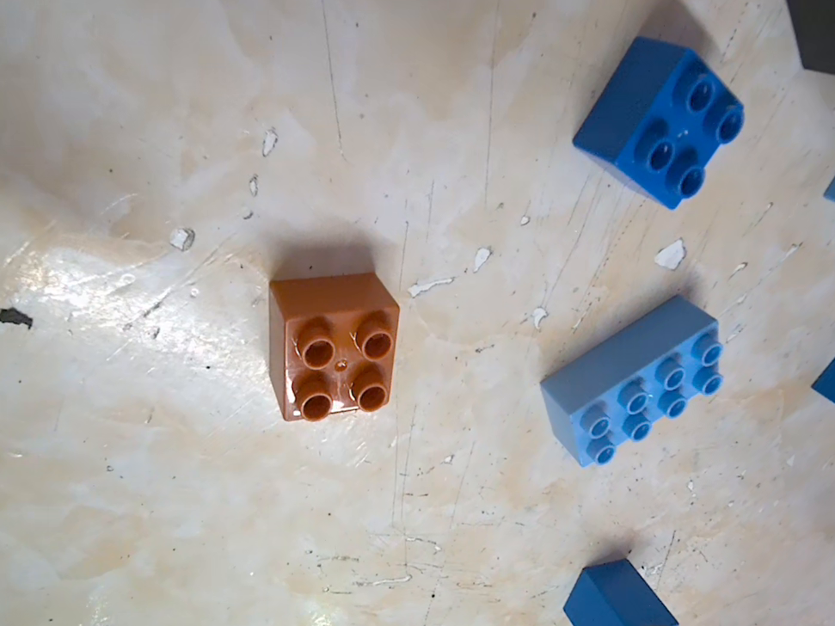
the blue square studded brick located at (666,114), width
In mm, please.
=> 35 mm
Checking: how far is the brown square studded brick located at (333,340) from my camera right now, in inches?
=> 5.7 in
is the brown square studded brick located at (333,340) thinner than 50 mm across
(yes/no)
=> yes
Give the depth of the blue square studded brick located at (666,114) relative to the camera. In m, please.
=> 0.152 m
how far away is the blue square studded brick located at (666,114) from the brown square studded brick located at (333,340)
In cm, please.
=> 10.4 cm
